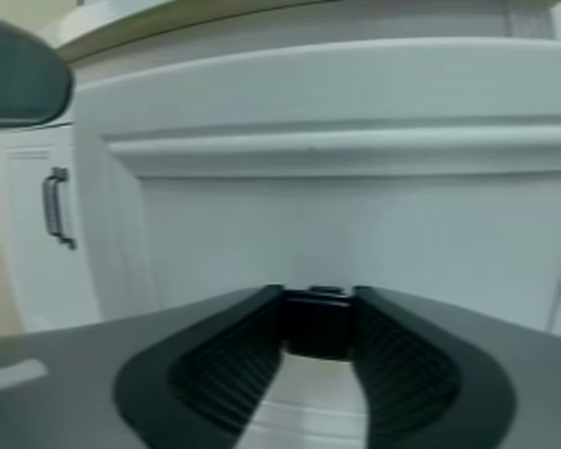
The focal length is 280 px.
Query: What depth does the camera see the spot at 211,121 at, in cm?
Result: ~12.1 cm
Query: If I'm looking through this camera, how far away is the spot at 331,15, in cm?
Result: ~20.3 cm
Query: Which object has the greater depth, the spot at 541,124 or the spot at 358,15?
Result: the spot at 358,15
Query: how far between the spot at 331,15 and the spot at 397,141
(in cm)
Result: ~18.7 cm
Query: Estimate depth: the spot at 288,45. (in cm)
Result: ~22.6 cm
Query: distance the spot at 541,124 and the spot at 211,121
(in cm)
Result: ~14.4 cm
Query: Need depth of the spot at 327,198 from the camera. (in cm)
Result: ~12.3 cm
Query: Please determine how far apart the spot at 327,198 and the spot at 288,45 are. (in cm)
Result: ~18.7 cm
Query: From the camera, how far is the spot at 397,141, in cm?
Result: ~9.9 cm
